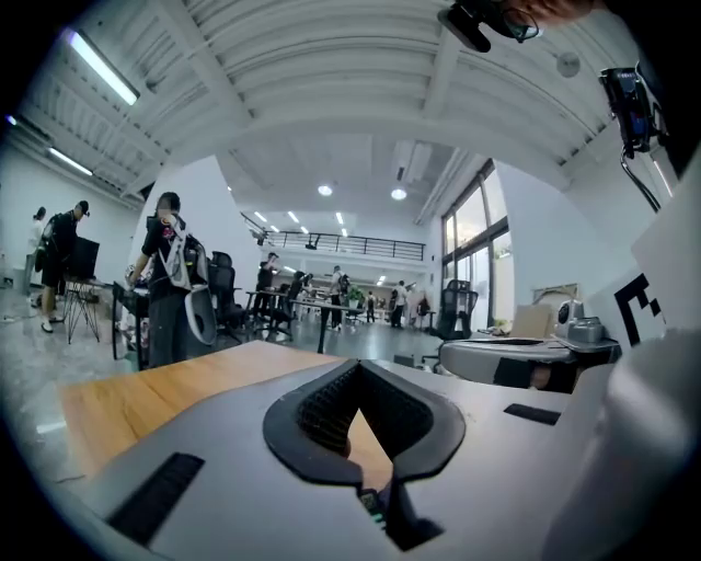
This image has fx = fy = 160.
Let me know the depth of the spot at pixel 203,236. Report lengths in feet.
Answer:
8.4
Is the spot at pixel 398,182 less than 9 feet away from where the picture was taken?
Answer:
Nope
Tell me whether the spot at pixel 427,158 is closer to the camera than the spot at pixel 498,235.
Answer:
Nope
What's the distance to the spot at pixel 415,173 from the camera position (feet)?
Answer:
14.9
What's the camera's distance to the spot at pixel 493,185 (feet)?
Answer:
10.0
